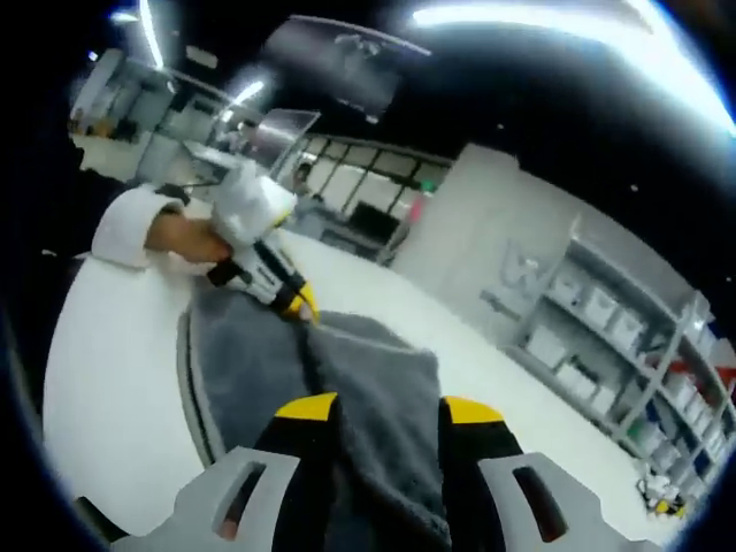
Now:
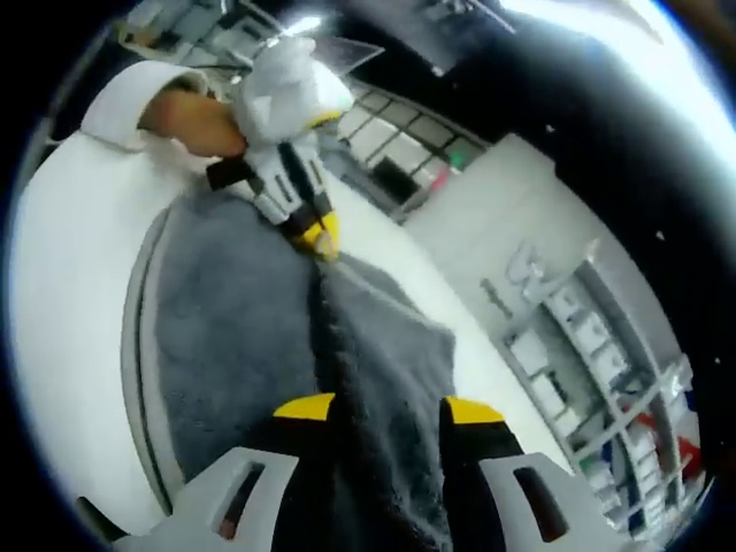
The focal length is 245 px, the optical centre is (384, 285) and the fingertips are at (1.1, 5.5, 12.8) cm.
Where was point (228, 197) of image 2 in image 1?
[228, 291]
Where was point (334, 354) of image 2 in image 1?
[323, 387]
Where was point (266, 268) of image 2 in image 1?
[268, 339]
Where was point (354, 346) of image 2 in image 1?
[339, 379]
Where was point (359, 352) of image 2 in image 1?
[344, 383]
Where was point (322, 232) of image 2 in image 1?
[303, 302]
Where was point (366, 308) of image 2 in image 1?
[343, 351]
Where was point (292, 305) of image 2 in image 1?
[290, 359]
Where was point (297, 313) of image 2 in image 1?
[294, 364]
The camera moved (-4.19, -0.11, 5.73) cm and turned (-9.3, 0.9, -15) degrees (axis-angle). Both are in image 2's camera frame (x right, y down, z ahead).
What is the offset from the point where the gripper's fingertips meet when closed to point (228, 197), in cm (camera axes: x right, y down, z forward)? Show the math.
Match in image 1: (228, 291)
Lens distortion: too large to triangulate
Depth ~ 15.1 cm
Right of the camera ~ -12.0 cm
Down from the camera ~ -6.8 cm
From the fingertips = (right, down, depth) - fingertips = (-12.0, -6.8, 15.1) - (1.1, 5.5, 12.8) = (-13.1, -12.3, 2.3) cm
Between the fingers? no
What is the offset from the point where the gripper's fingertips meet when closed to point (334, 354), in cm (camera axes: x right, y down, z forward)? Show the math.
Match in image 1: (323, 387)
Lens distortion: too large to triangulate
Depth ~ 13.3 cm
Right of the camera ~ -2.9 cm
Down from the camera ~ 3.9 cm
From the fingertips = (right, down, depth) - fingertips = (-2.9, 3.9, 13.3) - (1.1, 5.5, 12.8) = (-4.0, -1.6, 0.5) cm
Between the fingers? maybe
